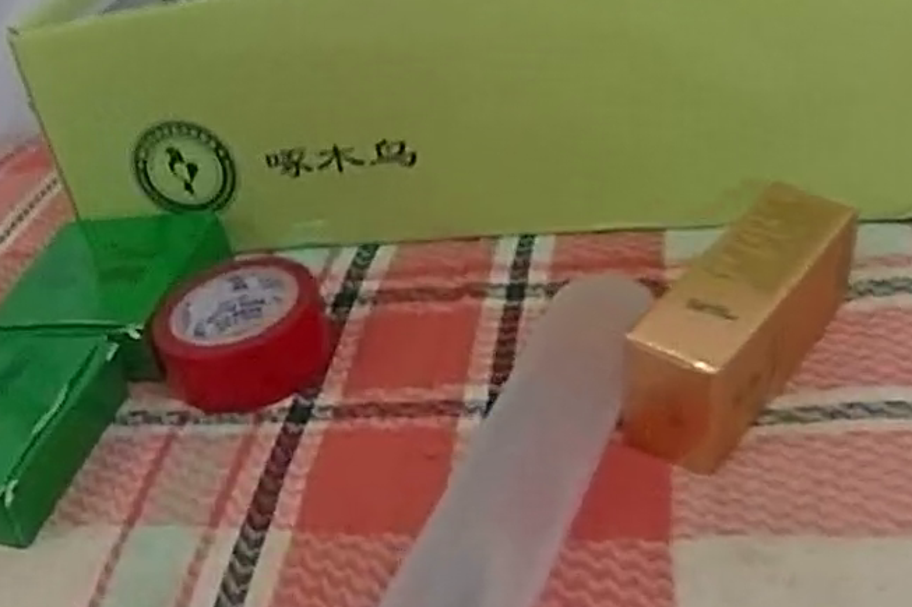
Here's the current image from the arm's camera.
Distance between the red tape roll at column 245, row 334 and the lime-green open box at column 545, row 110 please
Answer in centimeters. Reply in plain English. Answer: Straight-line distance, the red tape roll at column 245, row 334 to the lime-green open box at column 545, row 110: 10.3 cm.
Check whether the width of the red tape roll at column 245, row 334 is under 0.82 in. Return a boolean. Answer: False
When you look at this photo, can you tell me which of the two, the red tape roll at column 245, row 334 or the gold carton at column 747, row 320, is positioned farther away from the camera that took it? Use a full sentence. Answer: Comparing the gold carton at column 747, row 320 and the red tape roll at column 245, row 334, the more distant object is the red tape roll.
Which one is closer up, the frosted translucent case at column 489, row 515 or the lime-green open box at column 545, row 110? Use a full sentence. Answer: Out of the frosted translucent case at column 489, row 515 and the lime-green open box at column 545, row 110, closest to the camera is the frosted translucent case.
